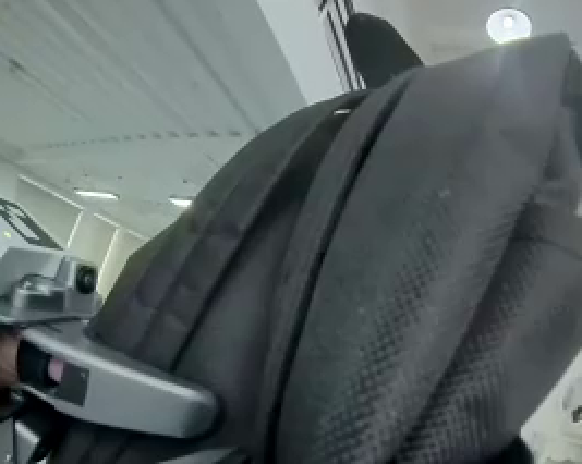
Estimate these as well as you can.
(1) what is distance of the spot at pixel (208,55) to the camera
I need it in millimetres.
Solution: 1716 millimetres from the camera.
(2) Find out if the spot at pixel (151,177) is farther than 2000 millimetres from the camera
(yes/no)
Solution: Yes
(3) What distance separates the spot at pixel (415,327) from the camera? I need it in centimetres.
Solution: The depth is 7.4 centimetres.
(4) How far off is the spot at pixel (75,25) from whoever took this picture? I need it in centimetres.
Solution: The spot at pixel (75,25) sits about 169.1 centimetres away.
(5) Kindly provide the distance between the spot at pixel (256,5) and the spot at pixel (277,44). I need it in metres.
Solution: Approximately 0.231 metres.
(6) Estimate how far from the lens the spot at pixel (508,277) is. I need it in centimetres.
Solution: Around 7.6 centimetres.
